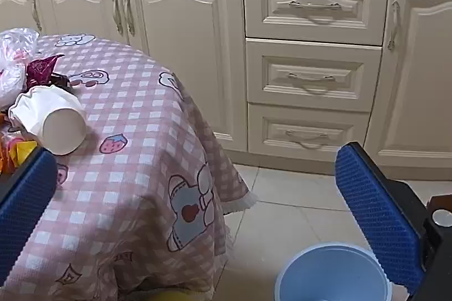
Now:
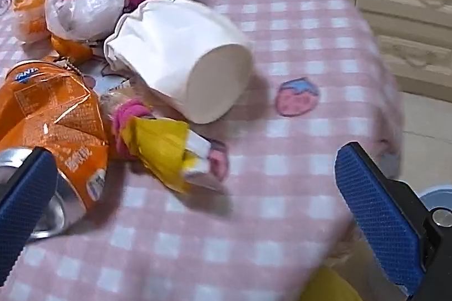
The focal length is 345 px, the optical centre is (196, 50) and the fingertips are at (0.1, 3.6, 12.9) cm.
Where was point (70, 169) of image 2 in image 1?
out of view
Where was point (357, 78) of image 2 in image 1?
[155, 134]
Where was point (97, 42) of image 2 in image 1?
[5, 109]
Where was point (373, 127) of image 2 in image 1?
[156, 160]
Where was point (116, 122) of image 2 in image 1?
[8, 147]
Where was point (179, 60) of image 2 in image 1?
[42, 117]
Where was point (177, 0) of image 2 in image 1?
[52, 87]
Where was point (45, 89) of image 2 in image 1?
out of view
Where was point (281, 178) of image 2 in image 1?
[92, 183]
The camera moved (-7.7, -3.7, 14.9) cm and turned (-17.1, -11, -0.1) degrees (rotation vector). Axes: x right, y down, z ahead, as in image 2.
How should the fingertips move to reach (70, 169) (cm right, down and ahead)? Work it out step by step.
Match in image 1: out of view, so can't triangulate
Estimated depth ≈ 15.2 cm
Right of the camera ≈ -6.1 cm
Down from the camera ≈ 5.8 cm
From the fingertips = (right, down, depth) - fingertips = (-6.1, 5.8, 15.2) - (0.1, 3.6, 12.9) = (-6.2, 2.2, 2.3) cm
Is that point where the fingertips would close? no
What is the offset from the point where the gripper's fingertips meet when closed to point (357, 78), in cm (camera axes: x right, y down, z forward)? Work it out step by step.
Match in image 1: (155, 134)
Lens distortion: too large to triangulate
Estimated depth ≈ 20.1 cm
Right of the camera ≈ 10.2 cm
Down from the camera ≈ 1.8 cm
From the fingertips = (right, down, depth) - fingertips = (10.2, 1.8, 20.1) - (0.1, 3.6, 12.9) = (10.1, -1.8, 7.2) cm
Is that point where the fingertips would close? no
